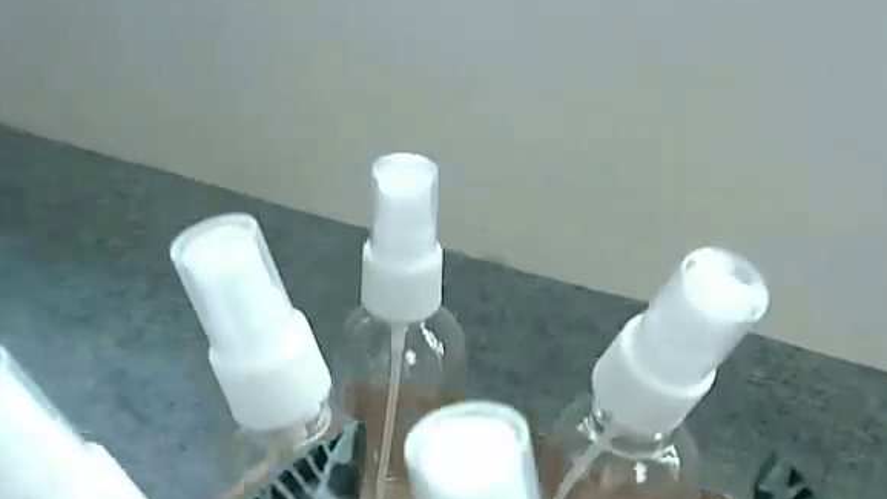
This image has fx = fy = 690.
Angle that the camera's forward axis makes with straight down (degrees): 59
